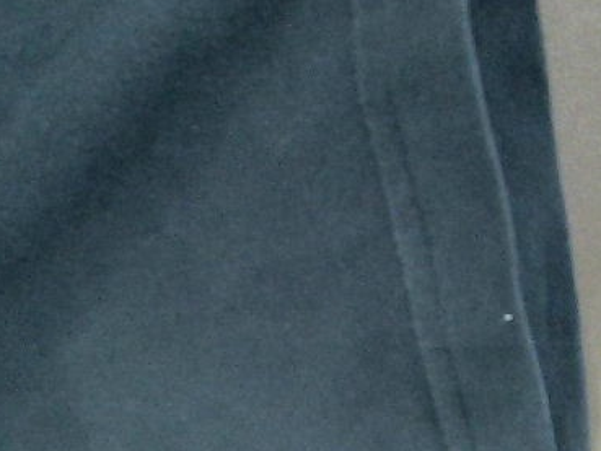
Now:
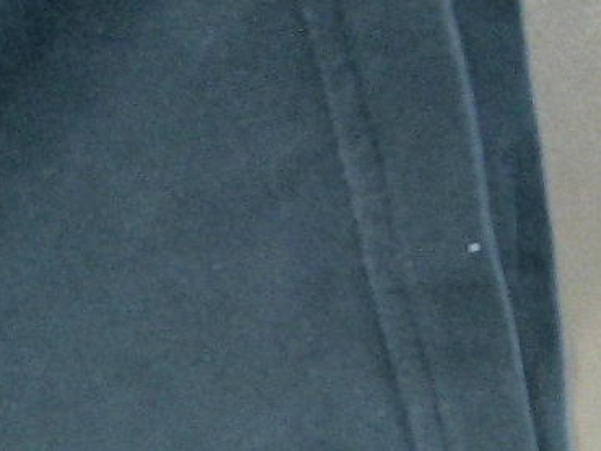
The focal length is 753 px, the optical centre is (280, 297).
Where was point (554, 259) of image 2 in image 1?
[580, 324]
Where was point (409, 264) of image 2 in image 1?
[453, 328]
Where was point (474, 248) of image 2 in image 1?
[508, 317]
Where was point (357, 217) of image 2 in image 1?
[408, 287]
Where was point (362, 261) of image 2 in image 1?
[412, 324]
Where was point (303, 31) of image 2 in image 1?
[364, 135]
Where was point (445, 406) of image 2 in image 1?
[483, 447]
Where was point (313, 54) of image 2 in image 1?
[372, 154]
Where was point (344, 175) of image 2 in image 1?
[397, 252]
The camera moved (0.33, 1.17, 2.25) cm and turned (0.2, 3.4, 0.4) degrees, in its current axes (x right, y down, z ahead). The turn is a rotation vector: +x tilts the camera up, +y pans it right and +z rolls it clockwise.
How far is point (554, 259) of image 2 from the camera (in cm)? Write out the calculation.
Same point in image 1: (580, 324)
Lens distortion: small
Corrected for the turn = (580, 324) rotated by (-0.2, -3.4, -0.4) degrees = (530, 324)
Parallax in y = 324 - 259 = 65 px
Pixels from centre = 324 - 297 = 27 px
Depth = (focal length * move down - pixels from centre * move ahead) / parallax = (753 * 1.17 - 27 * 2.25) / 65 = (881.01 - 60.75) / 65 = 820.26 / 65 = 12.6 cm
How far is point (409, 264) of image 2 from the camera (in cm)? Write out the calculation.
Same point in image 1: (453, 328)
Lens distortion: small
Corrected for the turn = (453, 328) rotated by (-0.2, -3.4, -0.4) degrees = (407, 329)
Parallax in y = 329 - 264 = 65 px
Pixels from centre = 329 - 297 = 32 px
Depth = (focal length * move down - pixels from centre * move ahead) / parallax = (753 * 1.17 - 32 * 2.25) / 65 = (881.01 - 72) / 65 = 809.01 / 65 = 12.4 cm
